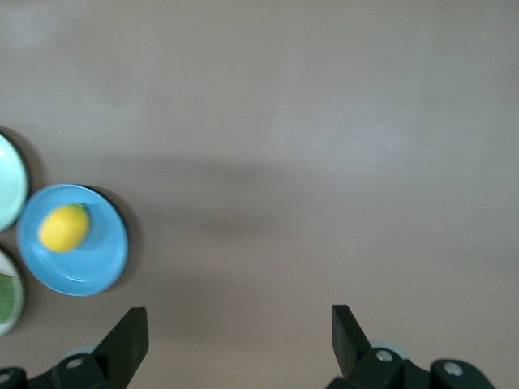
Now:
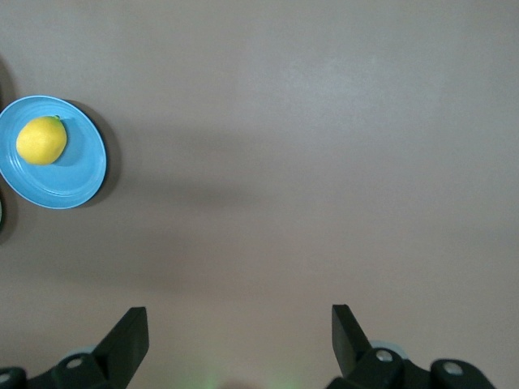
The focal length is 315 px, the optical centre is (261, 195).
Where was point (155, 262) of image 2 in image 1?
[179, 347]
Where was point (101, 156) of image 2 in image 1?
[123, 238]
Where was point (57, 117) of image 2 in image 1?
[80, 204]
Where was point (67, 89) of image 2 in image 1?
[90, 175]
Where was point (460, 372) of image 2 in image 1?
on the gripper
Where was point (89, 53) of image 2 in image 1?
[111, 141]
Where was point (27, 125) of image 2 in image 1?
[51, 214]
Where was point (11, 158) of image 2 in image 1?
[36, 247]
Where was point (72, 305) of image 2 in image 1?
out of view
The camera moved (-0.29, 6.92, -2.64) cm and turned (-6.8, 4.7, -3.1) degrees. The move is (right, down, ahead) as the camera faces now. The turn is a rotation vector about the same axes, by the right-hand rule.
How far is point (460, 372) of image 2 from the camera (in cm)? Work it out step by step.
Match in image 1: it moves with the camera, so can't triangulate
Depth by eye ≈ 9.3 cm
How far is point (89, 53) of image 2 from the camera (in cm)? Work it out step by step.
Match in image 1: (111, 141)
Lens distortion: small
Without the rotation = (111, 141) rotated by (6.8, -4.7, 3.1) degrees = (77, 89)
Parallax in y = 89 − 53 = 36 px
Pixels from centre = 89 − 195 = -106 px
Depth = (focal length × move down − pixels from centre × move ahead) ÷ parallax = (315 × 6.92 − (-106) × (-2.64)) ÷ 36 = (2179.8 − 279.84) ÷ 36 = 1899.96 ÷ 36 = 52.8 cm
